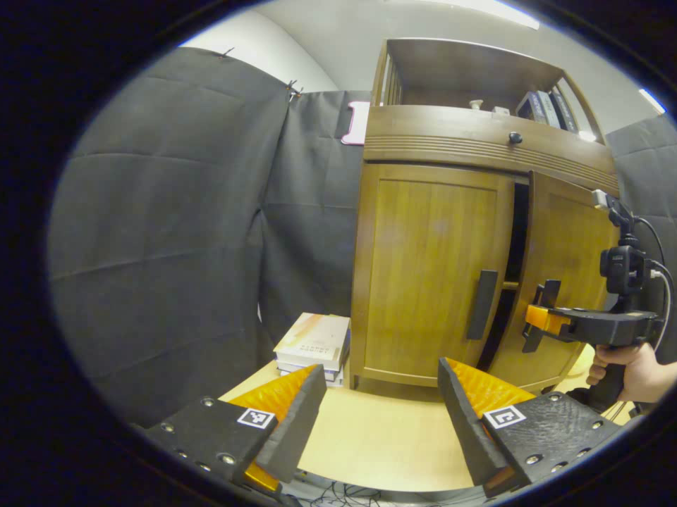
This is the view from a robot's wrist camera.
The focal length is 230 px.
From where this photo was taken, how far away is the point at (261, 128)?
Seen from the camera, the point at (261, 128) lies at a depth of 1.094 meters.
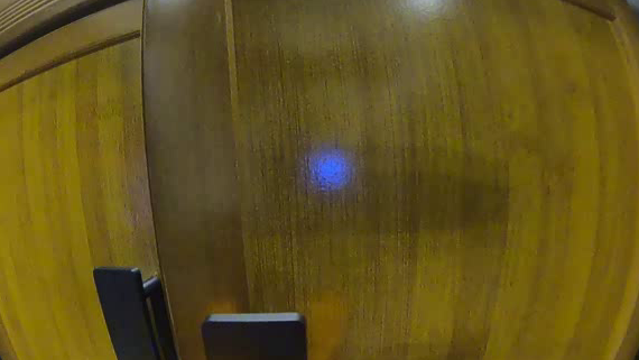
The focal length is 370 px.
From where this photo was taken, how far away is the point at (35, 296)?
Seen from the camera, the point at (35, 296) lies at a depth of 0.209 meters.
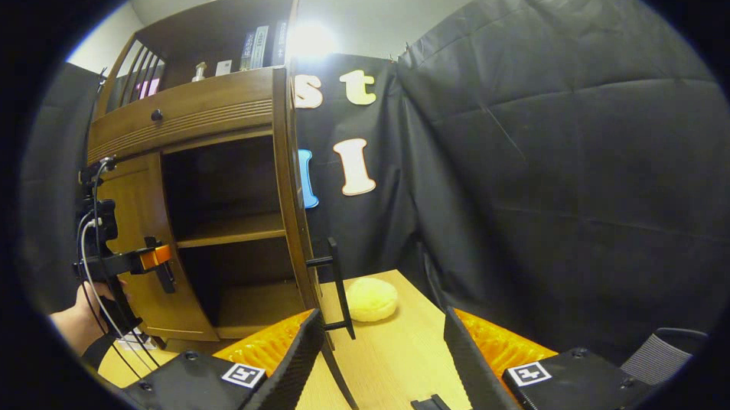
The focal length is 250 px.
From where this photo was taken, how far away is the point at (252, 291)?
Seen from the camera, the point at (252, 291) lies at a depth of 0.731 meters.
